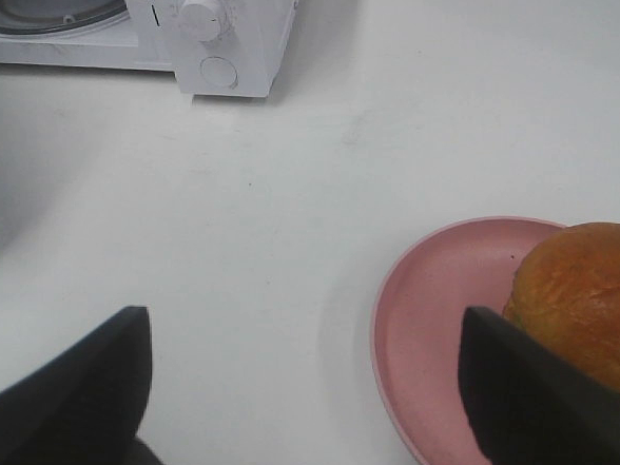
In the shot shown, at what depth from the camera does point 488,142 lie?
18.88 inches

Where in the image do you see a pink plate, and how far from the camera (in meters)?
(434,321), 0.369 meters

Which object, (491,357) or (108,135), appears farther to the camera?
(108,135)

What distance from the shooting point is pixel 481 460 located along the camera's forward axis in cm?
32.0

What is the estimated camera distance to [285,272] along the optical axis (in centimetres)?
40.8

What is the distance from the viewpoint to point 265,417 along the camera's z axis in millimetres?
344

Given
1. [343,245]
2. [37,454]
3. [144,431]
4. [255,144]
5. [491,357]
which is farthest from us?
[255,144]

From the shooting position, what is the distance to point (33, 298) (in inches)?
16.13

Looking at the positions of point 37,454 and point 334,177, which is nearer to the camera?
point 37,454

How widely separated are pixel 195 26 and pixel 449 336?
323 millimetres

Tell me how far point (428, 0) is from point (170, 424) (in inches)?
21.42

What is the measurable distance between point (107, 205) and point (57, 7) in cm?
26.5

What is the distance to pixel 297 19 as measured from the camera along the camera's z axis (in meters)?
0.625

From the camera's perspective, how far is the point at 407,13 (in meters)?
0.615

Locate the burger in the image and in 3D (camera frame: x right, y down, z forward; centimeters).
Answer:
[586, 293], at (14.5, 3.2, 28.2)

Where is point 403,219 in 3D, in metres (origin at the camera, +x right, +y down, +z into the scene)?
(0.076, -0.010, 0.430)

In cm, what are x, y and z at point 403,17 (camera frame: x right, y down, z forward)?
(11.0, -25.4, 61.2)

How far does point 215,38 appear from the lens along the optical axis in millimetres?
469

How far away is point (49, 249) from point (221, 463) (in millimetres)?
231
